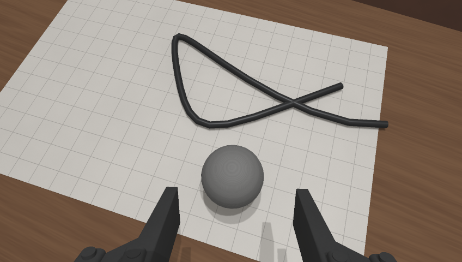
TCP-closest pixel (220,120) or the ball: The ball
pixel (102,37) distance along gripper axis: 6.5 in
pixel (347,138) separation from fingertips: 5.1 in
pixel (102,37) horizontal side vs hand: Left
